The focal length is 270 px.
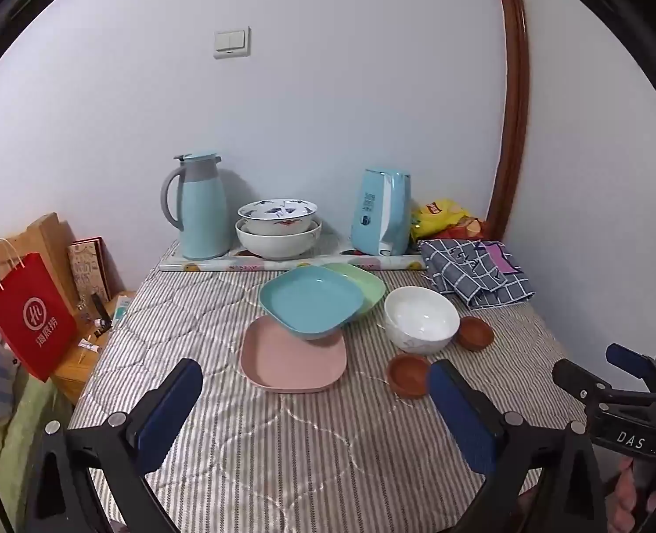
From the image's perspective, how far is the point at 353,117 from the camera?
0.60 m

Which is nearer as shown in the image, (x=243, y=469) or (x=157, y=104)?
(x=243, y=469)

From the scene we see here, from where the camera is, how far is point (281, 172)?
650 millimetres

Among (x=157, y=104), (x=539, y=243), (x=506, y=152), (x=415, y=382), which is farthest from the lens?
(x=506, y=152)

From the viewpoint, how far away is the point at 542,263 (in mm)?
586

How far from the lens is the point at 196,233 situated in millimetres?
546

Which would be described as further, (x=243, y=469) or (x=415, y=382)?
(x=415, y=382)

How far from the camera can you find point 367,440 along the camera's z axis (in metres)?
0.27

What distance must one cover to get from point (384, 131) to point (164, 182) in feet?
1.76

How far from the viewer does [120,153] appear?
532 millimetres

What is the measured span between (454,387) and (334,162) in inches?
25.60

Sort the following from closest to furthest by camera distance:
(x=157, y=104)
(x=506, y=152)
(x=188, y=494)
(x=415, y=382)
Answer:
(x=188, y=494), (x=415, y=382), (x=157, y=104), (x=506, y=152)

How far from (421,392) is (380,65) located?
0.71 m

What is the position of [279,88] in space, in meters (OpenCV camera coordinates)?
(-0.111, -0.434, 0.542)

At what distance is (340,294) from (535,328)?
1.455 ft

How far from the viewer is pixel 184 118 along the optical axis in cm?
53.3

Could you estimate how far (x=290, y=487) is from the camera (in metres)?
0.21

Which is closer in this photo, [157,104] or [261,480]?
[261,480]

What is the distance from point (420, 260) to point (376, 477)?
46.6cm

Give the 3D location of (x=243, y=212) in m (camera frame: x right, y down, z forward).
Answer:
(-0.196, -0.129, 0.604)

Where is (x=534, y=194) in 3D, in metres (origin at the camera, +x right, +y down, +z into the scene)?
(0.604, -0.219, 0.598)

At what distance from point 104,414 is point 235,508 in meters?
0.23

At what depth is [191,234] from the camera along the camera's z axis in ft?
1.79
